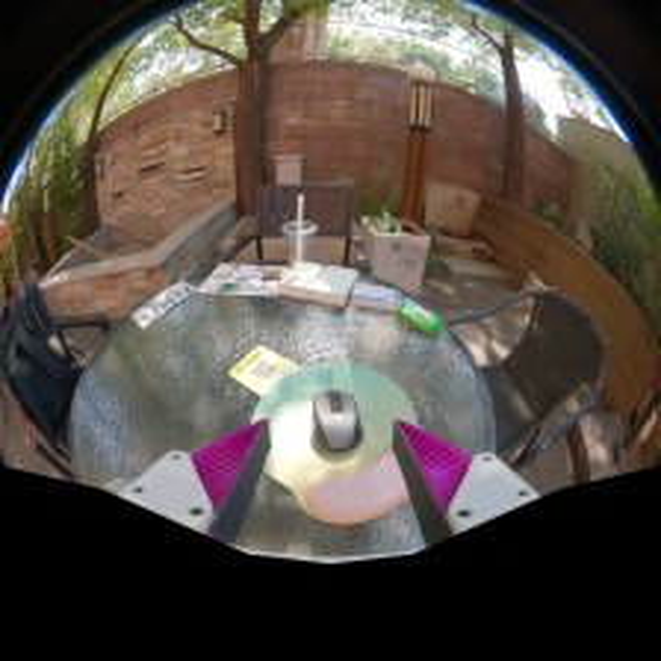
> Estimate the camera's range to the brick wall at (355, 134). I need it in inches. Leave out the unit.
100.4
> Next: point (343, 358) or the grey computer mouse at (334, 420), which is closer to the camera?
grey computer mouse at (334, 420)
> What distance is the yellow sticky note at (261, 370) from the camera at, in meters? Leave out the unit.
0.398
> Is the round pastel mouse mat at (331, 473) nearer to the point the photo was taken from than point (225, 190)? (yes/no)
yes
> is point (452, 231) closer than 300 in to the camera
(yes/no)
yes
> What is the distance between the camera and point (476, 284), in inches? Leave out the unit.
89.4
